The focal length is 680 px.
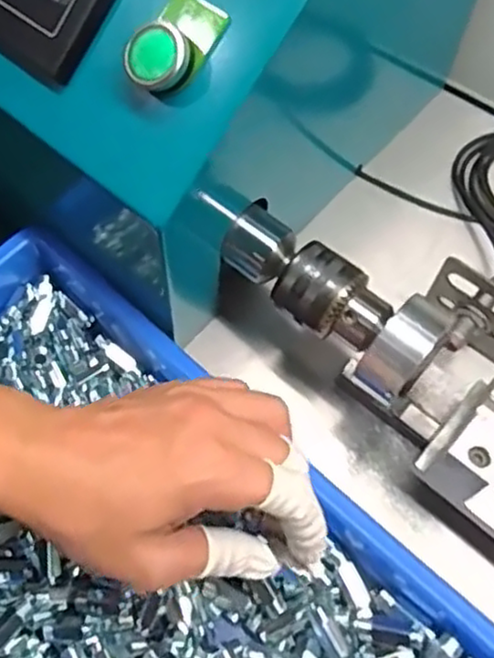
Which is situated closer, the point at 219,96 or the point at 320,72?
the point at 219,96

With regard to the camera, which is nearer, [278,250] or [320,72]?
[278,250]

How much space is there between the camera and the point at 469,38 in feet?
1.605

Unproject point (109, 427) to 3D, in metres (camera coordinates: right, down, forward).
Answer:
(-0.059, 0.041, 0.290)

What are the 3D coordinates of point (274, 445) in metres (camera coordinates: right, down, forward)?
(0.010, 0.048, 0.304)

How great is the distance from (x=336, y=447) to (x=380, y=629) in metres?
0.092

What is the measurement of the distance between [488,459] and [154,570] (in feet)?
0.501

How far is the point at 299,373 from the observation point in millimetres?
429

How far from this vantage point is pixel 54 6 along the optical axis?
0.296m

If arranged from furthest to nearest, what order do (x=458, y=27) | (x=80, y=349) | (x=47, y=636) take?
(x=458, y=27) → (x=80, y=349) → (x=47, y=636)

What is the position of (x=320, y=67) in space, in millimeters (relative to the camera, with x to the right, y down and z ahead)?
(54, -197, 505)

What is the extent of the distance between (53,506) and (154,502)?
0.040 m

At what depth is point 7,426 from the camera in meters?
0.287

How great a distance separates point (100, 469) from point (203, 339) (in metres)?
0.158

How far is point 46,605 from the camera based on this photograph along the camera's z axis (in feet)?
1.167

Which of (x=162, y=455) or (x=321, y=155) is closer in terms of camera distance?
(x=162, y=455)

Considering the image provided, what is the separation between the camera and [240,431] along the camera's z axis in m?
0.297

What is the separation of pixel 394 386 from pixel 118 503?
0.453 feet

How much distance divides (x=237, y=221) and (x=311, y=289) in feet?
0.175

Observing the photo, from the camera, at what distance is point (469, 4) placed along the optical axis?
0.467 metres

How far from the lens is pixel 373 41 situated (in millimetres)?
501

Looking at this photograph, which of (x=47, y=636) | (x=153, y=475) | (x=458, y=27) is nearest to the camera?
(x=153, y=475)

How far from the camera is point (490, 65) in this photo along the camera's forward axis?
50.6cm
